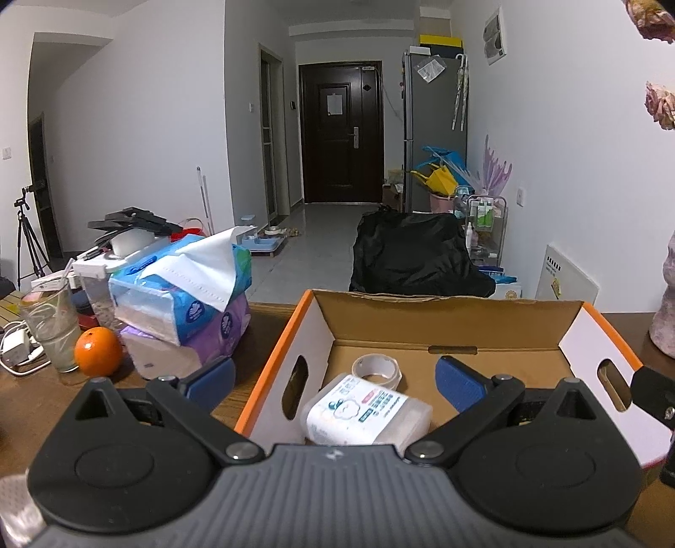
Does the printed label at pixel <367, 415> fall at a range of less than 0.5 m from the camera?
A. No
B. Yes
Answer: B
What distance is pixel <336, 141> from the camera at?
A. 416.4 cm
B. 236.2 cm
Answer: A
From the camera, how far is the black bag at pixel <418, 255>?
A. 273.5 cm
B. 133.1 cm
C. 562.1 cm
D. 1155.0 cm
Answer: B
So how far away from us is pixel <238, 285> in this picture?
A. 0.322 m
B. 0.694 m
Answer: A
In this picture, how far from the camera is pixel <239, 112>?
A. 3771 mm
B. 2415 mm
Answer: B
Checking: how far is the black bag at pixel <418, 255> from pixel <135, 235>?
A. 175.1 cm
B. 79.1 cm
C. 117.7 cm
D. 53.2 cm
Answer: C
